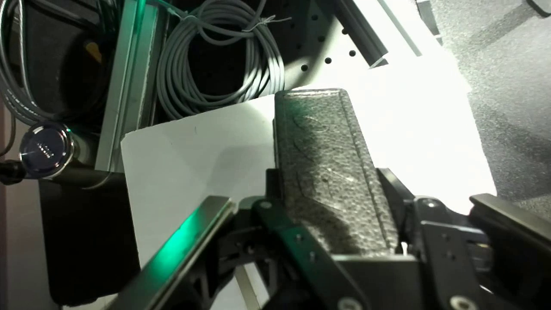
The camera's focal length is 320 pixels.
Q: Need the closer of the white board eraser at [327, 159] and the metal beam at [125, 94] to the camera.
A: white board eraser
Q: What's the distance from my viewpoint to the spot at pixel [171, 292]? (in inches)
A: 3.1
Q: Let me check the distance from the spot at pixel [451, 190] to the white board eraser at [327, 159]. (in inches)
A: 5.5
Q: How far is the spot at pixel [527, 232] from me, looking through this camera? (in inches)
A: 4.2
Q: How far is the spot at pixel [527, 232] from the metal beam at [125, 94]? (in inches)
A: 13.3
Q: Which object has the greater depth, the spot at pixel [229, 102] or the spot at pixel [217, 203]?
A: spot at pixel [229, 102]
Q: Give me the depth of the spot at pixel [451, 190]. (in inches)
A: 9.6
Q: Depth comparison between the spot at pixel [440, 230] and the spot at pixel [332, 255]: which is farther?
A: spot at pixel [332, 255]
